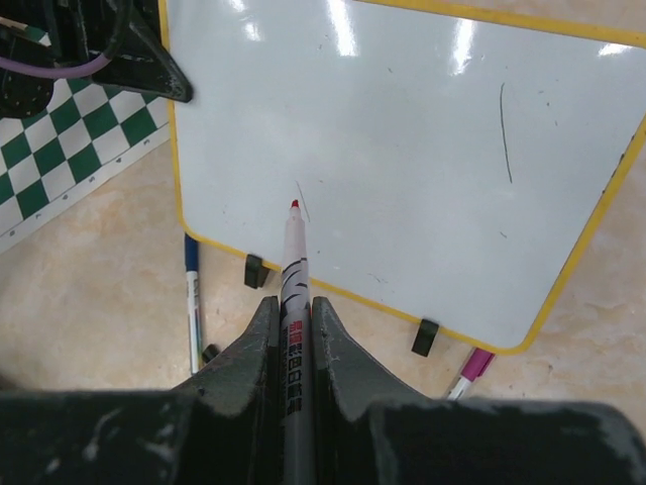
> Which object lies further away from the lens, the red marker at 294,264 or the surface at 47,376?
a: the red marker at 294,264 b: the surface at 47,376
b
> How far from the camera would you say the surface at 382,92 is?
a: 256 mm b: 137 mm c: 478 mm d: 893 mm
a
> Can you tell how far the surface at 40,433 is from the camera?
32 mm.
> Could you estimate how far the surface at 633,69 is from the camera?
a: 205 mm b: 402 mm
a
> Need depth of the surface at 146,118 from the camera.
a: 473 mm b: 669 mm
a
